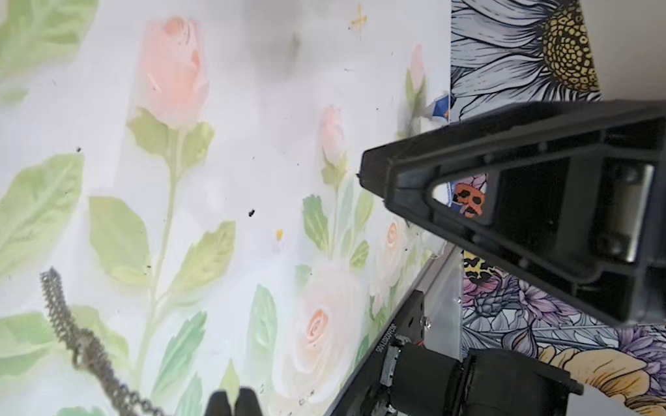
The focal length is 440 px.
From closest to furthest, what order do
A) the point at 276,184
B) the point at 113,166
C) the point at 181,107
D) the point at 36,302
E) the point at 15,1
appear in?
the point at 15,1
the point at 36,302
the point at 113,166
the point at 181,107
the point at 276,184

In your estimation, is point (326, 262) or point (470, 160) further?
point (326, 262)

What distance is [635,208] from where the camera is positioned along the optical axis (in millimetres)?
156

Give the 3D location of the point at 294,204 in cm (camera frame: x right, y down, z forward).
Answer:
(-2.9, -0.3, 29.9)

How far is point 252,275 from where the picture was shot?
0.268 meters

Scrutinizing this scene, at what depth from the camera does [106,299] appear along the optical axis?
17.6 centimetres

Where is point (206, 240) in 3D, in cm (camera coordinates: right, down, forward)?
(-6.8, 1.6, 22.6)

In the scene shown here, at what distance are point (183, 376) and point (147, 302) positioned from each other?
0.051 meters

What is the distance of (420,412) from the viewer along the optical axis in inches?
17.66

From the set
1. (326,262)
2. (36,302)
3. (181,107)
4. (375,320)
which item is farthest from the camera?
(375,320)

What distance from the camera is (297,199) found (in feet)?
0.991

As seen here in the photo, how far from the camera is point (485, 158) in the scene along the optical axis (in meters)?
0.160

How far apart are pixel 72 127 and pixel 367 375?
357mm

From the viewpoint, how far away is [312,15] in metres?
0.289

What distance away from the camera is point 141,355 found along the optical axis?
0.647 feet

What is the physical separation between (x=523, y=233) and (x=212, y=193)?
14.0cm

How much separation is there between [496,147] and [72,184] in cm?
15.3

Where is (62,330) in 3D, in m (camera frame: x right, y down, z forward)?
(-0.107, 0.046, 0.159)

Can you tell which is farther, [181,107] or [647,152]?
[181,107]

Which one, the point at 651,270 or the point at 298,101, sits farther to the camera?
the point at 298,101

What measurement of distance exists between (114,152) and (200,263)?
0.078 metres

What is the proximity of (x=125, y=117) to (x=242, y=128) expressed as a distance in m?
0.079

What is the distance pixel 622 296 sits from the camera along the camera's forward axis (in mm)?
162
